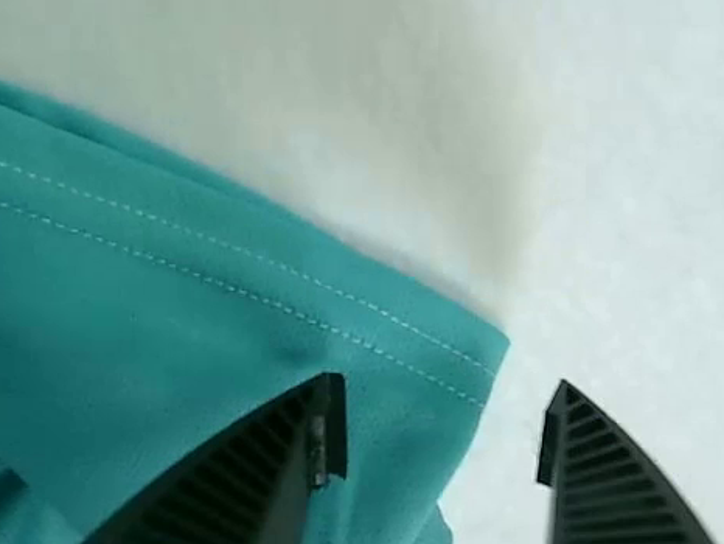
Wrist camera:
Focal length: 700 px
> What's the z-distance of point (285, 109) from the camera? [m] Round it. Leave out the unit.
0.13
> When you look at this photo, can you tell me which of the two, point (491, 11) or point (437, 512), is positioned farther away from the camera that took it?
point (437, 512)
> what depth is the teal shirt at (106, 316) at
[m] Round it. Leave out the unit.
0.15
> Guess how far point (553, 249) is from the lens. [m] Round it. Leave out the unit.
0.14
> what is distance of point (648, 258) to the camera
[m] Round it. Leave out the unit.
0.14
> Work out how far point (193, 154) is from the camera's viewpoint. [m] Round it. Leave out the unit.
0.14
